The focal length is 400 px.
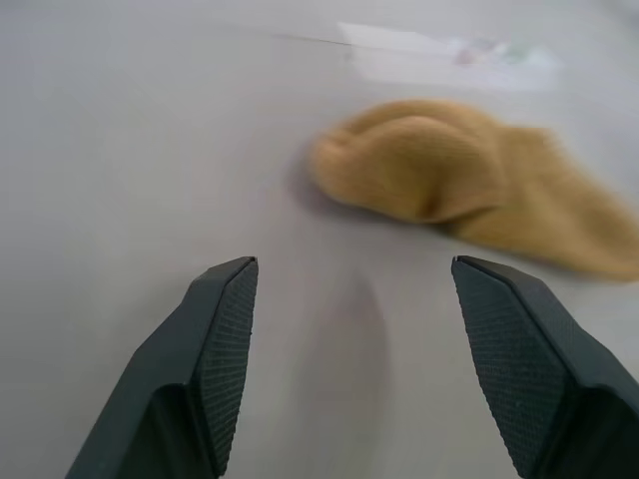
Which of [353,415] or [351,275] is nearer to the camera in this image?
[353,415]

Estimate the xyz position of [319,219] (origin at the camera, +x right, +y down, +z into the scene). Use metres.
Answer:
(0.000, -0.008, 0.138)

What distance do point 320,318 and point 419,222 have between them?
2.15 inches

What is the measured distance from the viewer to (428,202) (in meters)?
0.139

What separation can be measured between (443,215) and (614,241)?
0.271ft

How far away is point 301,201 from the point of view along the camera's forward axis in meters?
0.141

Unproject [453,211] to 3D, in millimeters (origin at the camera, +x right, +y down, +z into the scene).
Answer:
(47, -11, 139)

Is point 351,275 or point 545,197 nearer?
point 351,275

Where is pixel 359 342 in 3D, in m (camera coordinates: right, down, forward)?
(0.012, 0.030, 0.115)

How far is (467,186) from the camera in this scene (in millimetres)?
134

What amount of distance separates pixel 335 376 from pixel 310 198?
0.064 m

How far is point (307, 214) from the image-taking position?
13.8 centimetres

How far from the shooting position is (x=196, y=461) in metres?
0.065

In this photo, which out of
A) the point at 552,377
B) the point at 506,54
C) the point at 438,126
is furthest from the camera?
the point at 506,54

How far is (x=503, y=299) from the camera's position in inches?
3.03

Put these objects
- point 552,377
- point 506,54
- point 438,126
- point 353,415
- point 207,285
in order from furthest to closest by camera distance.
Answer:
point 506,54 → point 438,126 → point 353,415 → point 207,285 → point 552,377

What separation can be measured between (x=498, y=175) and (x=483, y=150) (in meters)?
0.011

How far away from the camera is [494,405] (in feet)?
0.262

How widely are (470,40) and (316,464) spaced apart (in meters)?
0.294

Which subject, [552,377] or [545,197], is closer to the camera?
[552,377]

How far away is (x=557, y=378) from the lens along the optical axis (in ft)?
0.197

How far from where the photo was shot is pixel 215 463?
0.066m

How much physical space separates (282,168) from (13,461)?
0.366 feet
